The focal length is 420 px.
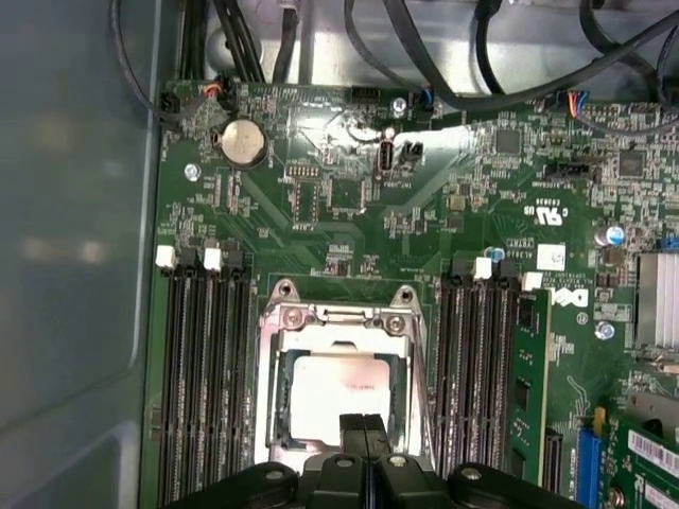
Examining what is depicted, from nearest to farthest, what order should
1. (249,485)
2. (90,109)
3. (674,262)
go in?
(249,485) → (90,109) → (674,262)

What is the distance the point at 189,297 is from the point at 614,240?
0.631 feet

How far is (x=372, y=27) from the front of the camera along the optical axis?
0.690 feet

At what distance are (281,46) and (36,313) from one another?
162 mm

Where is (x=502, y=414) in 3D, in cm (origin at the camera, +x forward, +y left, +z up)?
(18.9, -7.4, -7.0)

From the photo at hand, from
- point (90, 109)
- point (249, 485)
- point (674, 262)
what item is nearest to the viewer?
point (249, 485)

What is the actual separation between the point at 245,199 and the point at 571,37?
182mm

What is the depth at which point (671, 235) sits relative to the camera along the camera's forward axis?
0.636 ft

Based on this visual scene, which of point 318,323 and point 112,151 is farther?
point 318,323

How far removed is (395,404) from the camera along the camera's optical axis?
0.624ft

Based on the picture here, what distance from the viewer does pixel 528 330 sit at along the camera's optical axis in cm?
17.5

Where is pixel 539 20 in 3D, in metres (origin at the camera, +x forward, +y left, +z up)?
(0.210, -0.102, 0.120)

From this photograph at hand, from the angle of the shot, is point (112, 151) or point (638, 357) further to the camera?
point (638, 357)

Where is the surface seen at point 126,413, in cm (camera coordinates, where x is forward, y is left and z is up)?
(18.3, 9.2, -6.8)

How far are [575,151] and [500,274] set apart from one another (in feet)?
0.242

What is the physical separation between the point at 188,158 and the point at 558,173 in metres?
0.170

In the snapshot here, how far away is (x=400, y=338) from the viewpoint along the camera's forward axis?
7.39 inches

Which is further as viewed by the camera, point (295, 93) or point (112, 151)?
point (295, 93)

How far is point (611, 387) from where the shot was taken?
192mm

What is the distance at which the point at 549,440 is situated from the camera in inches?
7.19

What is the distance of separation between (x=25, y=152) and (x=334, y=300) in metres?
0.126

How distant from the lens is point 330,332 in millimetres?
187

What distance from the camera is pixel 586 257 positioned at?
19.4 cm
